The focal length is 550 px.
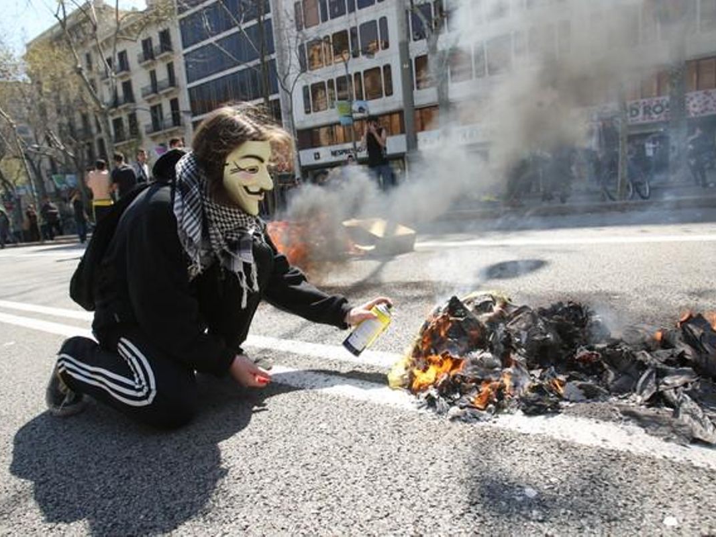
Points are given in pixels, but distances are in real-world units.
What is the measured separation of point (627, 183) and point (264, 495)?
10.3 metres

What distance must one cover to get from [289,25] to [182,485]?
2206 centimetres

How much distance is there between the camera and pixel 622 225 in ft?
24.4

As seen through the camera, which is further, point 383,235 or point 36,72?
point 36,72

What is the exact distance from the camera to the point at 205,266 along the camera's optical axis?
2.48m

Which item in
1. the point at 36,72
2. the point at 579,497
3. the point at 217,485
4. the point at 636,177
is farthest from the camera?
the point at 36,72

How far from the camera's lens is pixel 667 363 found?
7.60ft

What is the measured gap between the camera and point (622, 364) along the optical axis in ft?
7.73

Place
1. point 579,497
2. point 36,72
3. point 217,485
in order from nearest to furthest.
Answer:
point 579,497 < point 217,485 < point 36,72

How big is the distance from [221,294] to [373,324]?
29.8 inches

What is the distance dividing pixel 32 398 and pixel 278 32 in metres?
19.6

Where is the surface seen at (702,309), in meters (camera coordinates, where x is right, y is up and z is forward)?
(2.14, -0.25, 3.41)

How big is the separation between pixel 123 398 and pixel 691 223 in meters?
6.93

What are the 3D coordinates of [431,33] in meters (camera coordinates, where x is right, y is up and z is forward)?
(1.61, 5.15, 12.10)

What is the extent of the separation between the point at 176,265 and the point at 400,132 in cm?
2985

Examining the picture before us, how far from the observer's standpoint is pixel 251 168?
2426 mm

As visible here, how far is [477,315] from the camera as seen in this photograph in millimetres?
2937

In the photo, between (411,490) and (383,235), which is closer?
(411,490)

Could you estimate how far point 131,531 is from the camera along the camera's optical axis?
1.70 m

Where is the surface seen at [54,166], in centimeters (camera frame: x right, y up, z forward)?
(-3178, 1065, 5774)

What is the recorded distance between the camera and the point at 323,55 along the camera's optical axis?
31783mm

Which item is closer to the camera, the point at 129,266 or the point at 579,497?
the point at 579,497

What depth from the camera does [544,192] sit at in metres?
10.6
